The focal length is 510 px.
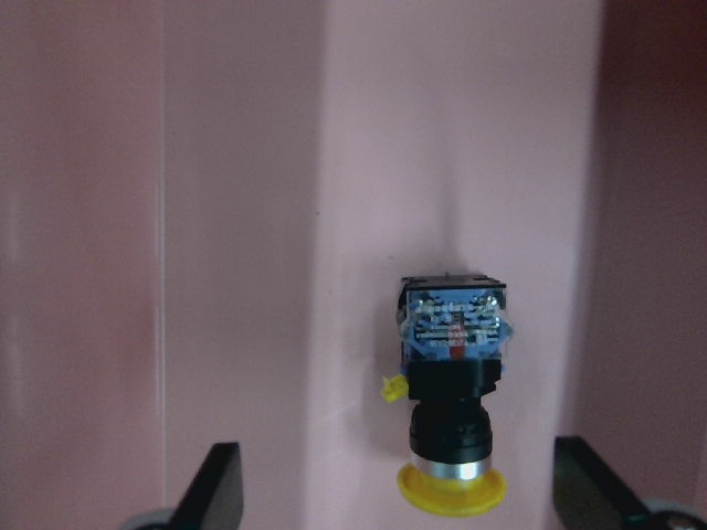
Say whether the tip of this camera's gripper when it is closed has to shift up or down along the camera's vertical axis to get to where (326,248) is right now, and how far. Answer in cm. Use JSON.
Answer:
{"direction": "up", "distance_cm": 6.5}

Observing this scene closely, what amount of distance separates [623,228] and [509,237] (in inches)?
1.67

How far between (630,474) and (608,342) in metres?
0.056

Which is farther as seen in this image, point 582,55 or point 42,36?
point 582,55

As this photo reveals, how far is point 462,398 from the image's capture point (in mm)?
170

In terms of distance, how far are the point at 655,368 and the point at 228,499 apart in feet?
0.541

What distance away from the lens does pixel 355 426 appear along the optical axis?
20.3 centimetres

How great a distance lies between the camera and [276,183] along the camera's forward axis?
189mm

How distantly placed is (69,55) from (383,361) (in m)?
0.143

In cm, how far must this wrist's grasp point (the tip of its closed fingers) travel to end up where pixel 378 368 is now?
4.4

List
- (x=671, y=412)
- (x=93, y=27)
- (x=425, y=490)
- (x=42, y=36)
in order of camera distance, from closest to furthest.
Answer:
(x=42, y=36)
(x=93, y=27)
(x=425, y=490)
(x=671, y=412)

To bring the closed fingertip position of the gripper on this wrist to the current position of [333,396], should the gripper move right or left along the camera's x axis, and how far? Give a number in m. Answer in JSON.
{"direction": "left", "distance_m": 0.021}

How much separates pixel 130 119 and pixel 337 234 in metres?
0.080

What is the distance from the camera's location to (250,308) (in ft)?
0.641

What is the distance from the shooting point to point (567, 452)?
136mm

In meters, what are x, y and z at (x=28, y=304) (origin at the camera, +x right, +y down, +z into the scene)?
(-0.084, 0.010, 0.131)

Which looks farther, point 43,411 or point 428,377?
point 428,377

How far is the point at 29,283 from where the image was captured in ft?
0.429

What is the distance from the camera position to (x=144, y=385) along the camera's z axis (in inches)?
7.48

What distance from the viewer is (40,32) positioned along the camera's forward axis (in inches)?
5.04

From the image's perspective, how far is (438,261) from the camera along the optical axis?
0.194 meters

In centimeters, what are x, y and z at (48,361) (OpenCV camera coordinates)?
(-8.4, 2.6, 13.9)

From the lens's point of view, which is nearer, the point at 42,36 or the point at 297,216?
the point at 42,36

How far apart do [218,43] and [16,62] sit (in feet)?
0.249

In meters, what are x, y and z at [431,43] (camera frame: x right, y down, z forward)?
(0.027, -0.080, 0.183)

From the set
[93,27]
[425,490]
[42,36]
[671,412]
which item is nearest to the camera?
[42,36]

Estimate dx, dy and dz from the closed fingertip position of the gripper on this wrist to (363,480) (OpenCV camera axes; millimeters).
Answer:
(-9, 29, 46)
